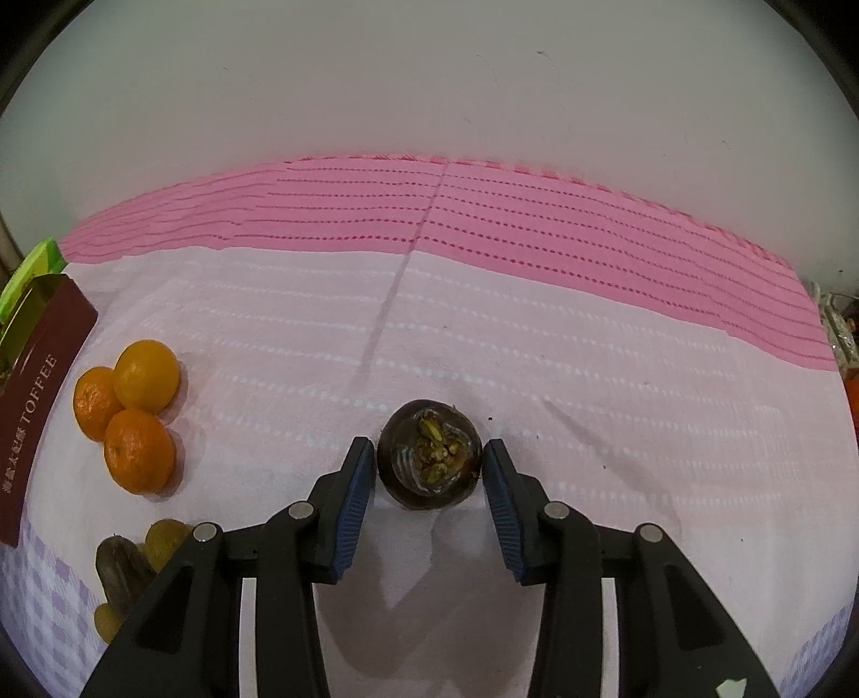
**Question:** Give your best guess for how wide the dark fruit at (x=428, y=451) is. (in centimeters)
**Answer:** approximately 3.8 cm

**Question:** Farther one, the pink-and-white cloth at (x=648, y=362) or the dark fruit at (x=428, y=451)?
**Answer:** the pink-and-white cloth

